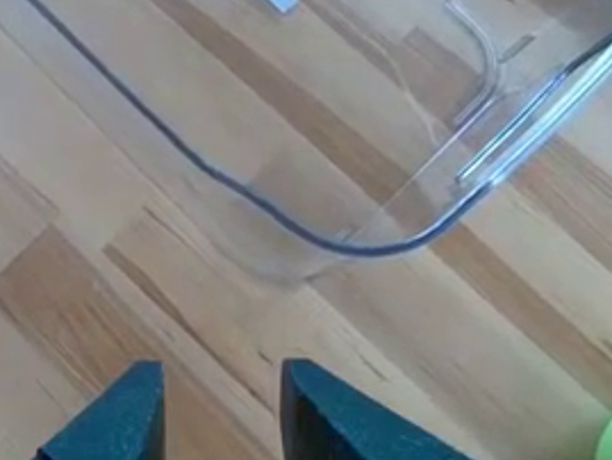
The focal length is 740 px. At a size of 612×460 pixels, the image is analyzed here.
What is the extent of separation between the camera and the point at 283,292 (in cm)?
28.9

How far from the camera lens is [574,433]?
0.301 meters

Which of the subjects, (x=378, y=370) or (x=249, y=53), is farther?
(x=249, y=53)

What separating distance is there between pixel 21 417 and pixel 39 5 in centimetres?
16.9

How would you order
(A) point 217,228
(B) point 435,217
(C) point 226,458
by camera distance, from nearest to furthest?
1. (C) point 226,458
2. (A) point 217,228
3. (B) point 435,217

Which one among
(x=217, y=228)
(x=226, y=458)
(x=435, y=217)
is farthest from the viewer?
(x=435, y=217)

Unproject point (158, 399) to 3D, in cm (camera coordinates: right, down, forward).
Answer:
(-1.8, 2.1, 8.8)

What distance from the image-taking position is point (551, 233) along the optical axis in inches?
12.59

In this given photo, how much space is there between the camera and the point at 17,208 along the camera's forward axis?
0.897 ft

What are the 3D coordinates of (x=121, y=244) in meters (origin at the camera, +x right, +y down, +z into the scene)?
(-0.072, 0.006, 0.279)

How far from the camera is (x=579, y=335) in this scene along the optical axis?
0.311 metres

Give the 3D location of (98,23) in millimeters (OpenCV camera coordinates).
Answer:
(-86, -86, 300)

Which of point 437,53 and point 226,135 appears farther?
point 437,53

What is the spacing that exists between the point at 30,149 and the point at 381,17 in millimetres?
158

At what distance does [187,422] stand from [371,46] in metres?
0.173

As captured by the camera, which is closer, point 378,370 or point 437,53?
point 378,370

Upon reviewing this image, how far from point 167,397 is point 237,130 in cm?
11.0

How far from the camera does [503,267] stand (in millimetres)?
312

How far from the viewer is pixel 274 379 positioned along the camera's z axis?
0.919ft

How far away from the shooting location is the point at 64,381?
0.262 metres

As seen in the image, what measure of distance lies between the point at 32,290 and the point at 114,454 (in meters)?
0.215

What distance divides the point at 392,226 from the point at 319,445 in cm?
22.3

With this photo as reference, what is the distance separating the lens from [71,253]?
27.4cm
